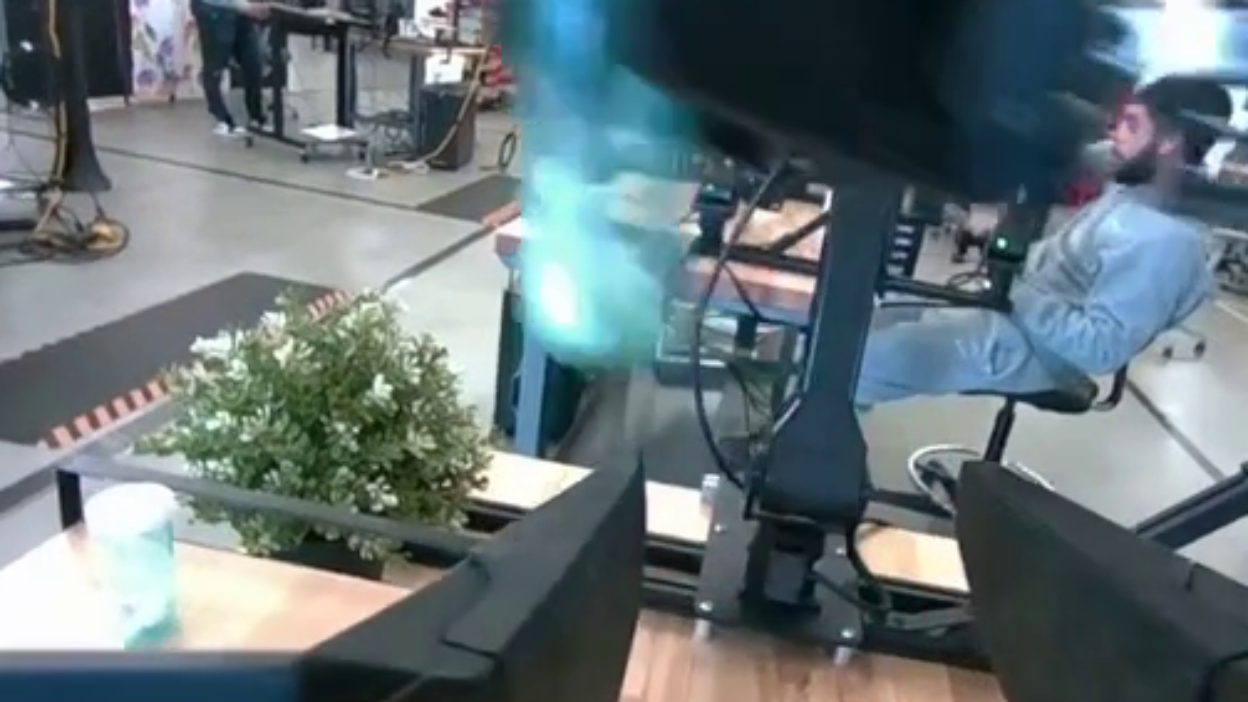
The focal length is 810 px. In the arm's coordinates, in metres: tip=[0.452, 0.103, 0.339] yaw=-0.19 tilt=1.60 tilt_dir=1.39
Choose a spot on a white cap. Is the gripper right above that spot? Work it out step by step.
White cap: at (130, 509)
Going straight down, the gripper lands: below the picture
Gap right in the picture: about -0.227 m
Gap up in the picture: about 0.171 m
Picture right, in the arm's axes = (cos(yaw), sin(yaw)) = (cos(-0.19), sin(-0.19)) = (0.982, -0.189)
Picture up, in the arm's axes = (-sin(yaw), cos(yaw)) = (0.189, 0.982)
Move = gap right * picture right + gap up * picture up = -0.227 * (0.982, -0.189) + 0.171 * (0.189, 0.982) = (-0.191, 0.211) m
Goal = tip + move = (0.452, 0.103) + (-0.191, 0.211) = (0.261, 0.314) m
Distance to move = sqrt((-0.191)^2 + 0.211^2) = 0.285 m
Lined up (within 0.02 m)? 0.285 >= 0.02, so no
